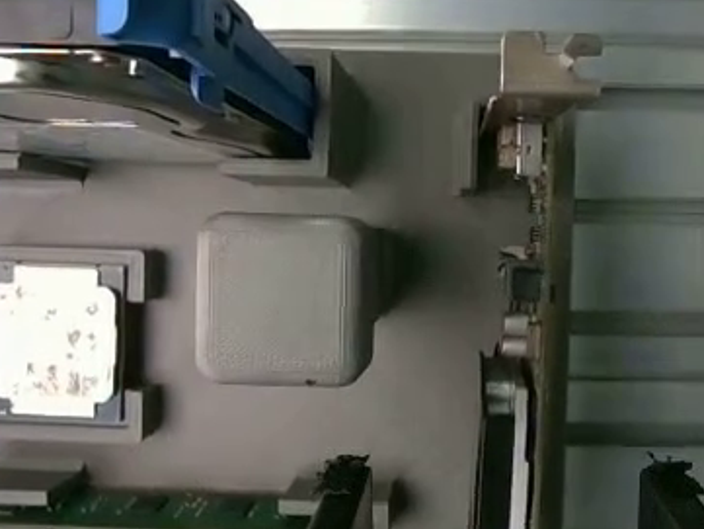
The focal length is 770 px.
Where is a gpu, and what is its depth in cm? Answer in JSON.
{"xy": [527, 284], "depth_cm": 19.4}
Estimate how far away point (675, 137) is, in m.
0.269
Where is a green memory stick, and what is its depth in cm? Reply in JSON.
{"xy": [162, 506], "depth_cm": 25.5}
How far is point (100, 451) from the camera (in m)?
0.267
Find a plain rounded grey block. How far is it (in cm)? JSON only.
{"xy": [287, 299], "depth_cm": 12.7}
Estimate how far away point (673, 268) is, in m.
0.271
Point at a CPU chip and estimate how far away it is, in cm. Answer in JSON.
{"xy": [51, 340], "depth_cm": 25.2}
